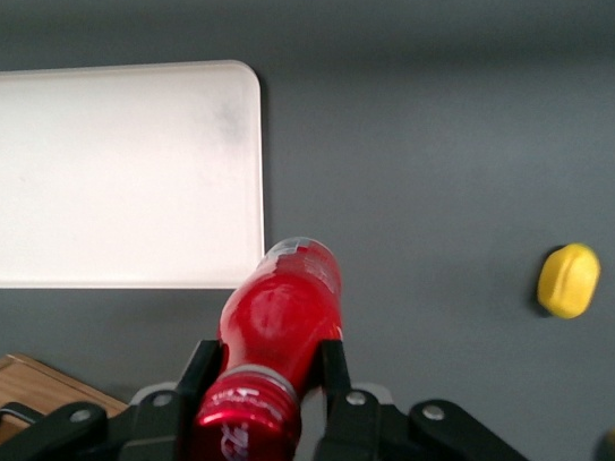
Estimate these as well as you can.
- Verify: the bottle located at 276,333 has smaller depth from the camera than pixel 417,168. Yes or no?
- yes
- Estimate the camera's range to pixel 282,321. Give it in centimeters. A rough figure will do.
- 15 centimeters
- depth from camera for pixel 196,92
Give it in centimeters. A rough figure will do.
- 51 centimeters
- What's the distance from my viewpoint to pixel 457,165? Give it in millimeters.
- 512 millimeters
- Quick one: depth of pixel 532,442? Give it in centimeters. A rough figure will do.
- 54 centimeters
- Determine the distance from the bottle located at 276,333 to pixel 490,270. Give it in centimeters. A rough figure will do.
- 44 centimeters
